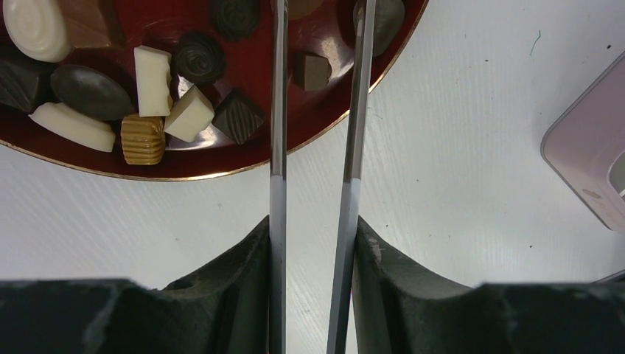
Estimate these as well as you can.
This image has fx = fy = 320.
Question: Does the chocolate seen at <85, 88> appear on the right-hand side relative to the gripper? (yes/no)
Answer: No.

Question: Does the red plate seen at <155, 20> appear on the right-hand side relative to the gripper? (yes/no)
Answer: No.

Question: Does the metal tweezers seen at <350, 195> appear on the right-hand side relative to the gripper? (yes/no)
Answer: Yes.

Question: Tell me the along-axis distance from the gripper's tips to the red plate seen at <155, 20>.
Answer: That'd be 98 mm.

Question: what depth is the chocolate seen at <85, 88> at
Answer: The depth is 165 mm.

